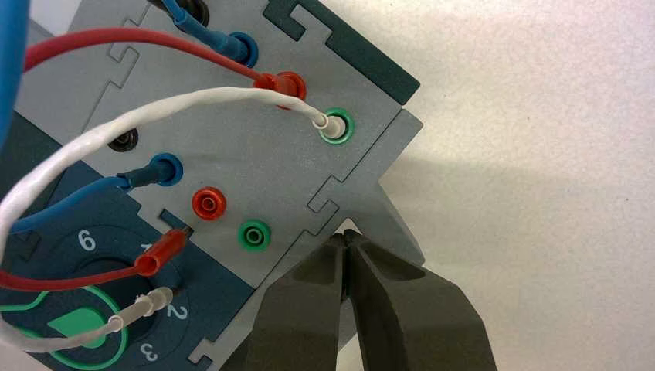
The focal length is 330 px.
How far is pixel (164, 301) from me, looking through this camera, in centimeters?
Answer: 12.7 centimeters
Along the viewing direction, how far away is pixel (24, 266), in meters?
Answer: 0.157 meters
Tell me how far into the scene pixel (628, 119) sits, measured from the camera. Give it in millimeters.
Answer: 116 millimeters
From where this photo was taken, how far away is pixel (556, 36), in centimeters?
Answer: 11.3 centimeters
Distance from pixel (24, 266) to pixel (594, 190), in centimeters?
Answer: 25.2 centimeters
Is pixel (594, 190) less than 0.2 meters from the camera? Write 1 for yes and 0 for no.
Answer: 1
